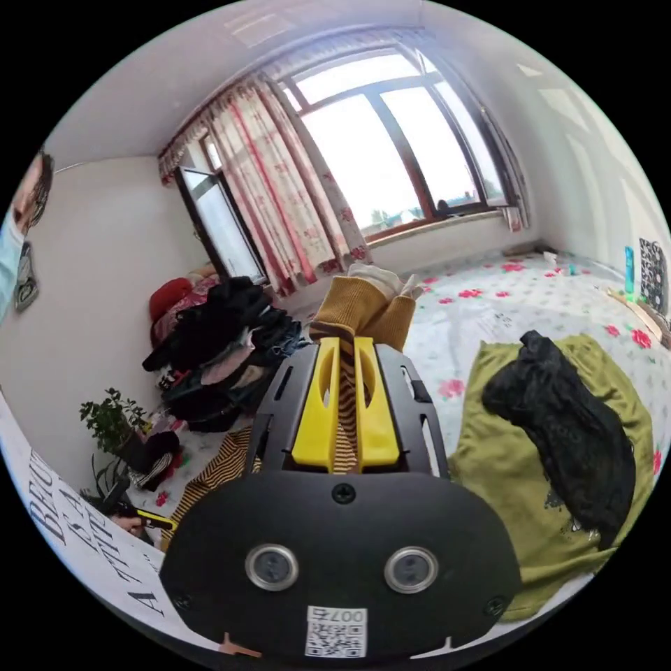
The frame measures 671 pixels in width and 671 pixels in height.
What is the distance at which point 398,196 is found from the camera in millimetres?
1604

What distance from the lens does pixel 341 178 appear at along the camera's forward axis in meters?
1.559

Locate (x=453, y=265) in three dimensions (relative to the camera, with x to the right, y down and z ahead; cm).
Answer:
(111.4, -70.9, 159.2)

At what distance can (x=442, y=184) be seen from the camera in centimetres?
146.5

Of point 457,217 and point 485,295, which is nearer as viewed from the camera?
point 485,295

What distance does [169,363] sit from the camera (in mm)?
684

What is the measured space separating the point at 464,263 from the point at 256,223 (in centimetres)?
212.8

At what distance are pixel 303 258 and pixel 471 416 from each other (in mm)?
1834

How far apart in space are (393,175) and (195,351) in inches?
86.12

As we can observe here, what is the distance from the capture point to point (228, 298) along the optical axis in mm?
602

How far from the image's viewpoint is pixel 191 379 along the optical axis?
75.5 cm

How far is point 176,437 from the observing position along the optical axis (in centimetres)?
75.8

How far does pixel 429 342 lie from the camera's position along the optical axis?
81.9cm

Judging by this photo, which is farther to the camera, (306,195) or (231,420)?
(306,195)

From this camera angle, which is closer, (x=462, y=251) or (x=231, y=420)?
(x=231, y=420)

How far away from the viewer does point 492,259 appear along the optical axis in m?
1.417

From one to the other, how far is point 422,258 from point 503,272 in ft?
2.471

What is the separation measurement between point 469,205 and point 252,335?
2319 mm

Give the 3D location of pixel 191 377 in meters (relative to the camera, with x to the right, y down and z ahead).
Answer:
(-0.669, 0.172, 0.757)

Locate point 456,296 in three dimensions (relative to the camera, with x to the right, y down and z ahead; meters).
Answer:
(0.772, -0.280, 1.097)

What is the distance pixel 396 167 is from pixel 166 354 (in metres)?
2.358
